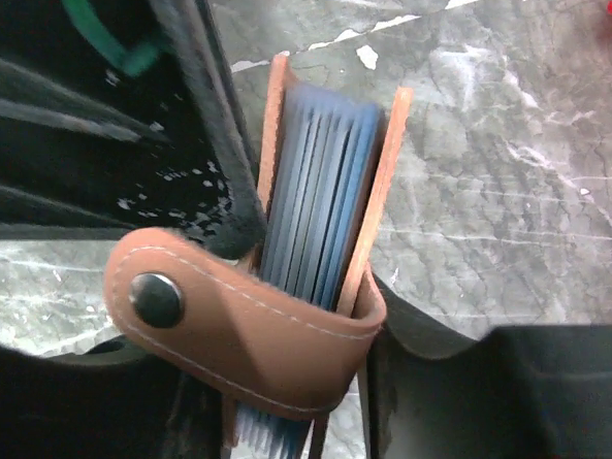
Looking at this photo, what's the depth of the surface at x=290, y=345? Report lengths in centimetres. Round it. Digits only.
7
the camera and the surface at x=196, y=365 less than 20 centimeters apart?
Yes
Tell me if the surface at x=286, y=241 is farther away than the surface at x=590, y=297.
No
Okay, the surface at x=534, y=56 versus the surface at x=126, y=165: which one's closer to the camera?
surface at x=126, y=165
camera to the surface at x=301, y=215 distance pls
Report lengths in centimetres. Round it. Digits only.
10
